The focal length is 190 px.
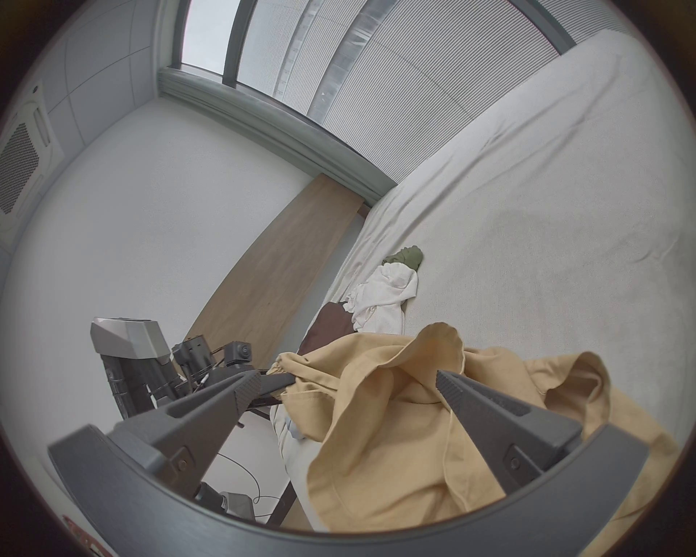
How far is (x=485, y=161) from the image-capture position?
36.9cm

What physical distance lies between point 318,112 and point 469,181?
118.7 cm

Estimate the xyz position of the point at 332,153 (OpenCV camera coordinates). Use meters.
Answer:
(-0.097, -0.818, 1.077)

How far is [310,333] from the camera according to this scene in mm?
585

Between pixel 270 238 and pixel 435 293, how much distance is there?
0.915 meters

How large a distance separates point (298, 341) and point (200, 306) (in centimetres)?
52.1

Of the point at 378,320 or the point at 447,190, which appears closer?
the point at 378,320

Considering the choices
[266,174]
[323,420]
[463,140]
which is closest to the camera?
[323,420]

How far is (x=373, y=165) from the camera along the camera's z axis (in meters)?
1.106

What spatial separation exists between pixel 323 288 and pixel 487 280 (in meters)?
0.884

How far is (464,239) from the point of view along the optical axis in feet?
1.053

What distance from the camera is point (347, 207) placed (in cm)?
125.4

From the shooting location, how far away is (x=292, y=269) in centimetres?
97.7

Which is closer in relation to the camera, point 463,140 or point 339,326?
point 339,326

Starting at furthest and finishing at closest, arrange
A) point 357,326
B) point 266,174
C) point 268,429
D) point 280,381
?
point 266,174 > point 268,429 > point 357,326 > point 280,381

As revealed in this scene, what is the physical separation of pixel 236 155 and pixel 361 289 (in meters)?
1.380

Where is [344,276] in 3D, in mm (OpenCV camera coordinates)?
(-12, -13, 870)

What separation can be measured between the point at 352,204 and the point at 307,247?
497 millimetres

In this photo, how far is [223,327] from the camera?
756 millimetres

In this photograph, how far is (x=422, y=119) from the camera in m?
0.814

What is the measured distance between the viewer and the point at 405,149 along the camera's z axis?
1.003m

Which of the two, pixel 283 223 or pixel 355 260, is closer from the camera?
pixel 355 260

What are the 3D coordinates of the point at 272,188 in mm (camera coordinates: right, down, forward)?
(-508, -619, 1145)
